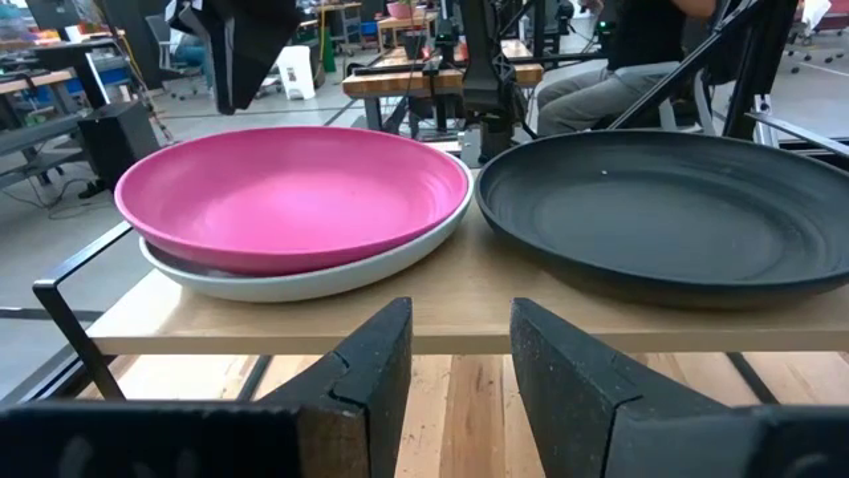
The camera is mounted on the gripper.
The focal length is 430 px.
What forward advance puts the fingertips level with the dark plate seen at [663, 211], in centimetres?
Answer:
About 16.5 centimetres, forward only.
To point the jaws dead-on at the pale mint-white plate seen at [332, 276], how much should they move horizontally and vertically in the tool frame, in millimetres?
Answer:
To line the gripper up with the pale mint-white plate seen at [332, 276] in its own frame, it should move 53 millimetres to the left and 25 millimetres down.
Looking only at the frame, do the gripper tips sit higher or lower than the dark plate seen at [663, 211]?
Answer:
The gripper tips are lower in the frame.
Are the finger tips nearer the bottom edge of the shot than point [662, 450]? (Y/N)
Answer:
N.
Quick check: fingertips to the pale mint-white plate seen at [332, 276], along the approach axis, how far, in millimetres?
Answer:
Around 79 millimetres forward.
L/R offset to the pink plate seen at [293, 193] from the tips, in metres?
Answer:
Maybe 0.106 metres to the left.
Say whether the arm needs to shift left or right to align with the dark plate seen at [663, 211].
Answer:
Should be right.
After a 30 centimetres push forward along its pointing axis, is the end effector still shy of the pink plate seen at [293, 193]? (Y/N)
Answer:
N.
